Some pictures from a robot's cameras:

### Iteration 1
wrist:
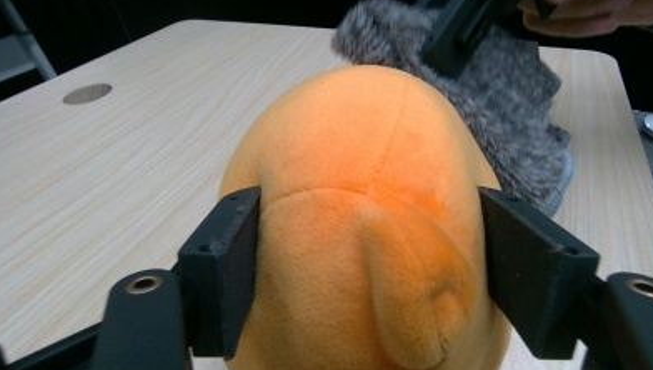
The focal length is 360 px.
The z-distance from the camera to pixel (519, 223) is 77 mm.
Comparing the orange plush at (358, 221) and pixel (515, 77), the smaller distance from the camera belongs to the orange plush at (358, 221).
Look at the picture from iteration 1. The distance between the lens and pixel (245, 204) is 86 mm.

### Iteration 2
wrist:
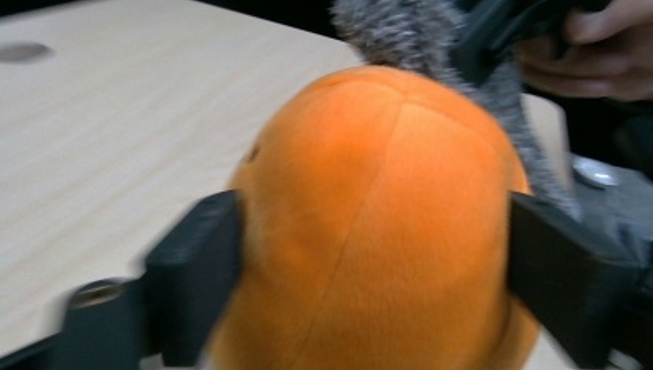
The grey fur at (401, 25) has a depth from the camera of 122 mm.
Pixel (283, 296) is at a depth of 80 mm.
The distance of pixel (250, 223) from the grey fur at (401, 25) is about 84 mm.
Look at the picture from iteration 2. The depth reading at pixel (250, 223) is 88 mm.
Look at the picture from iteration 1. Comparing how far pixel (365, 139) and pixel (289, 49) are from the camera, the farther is pixel (289, 49).
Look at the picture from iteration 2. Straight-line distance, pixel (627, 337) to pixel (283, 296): 66 mm.
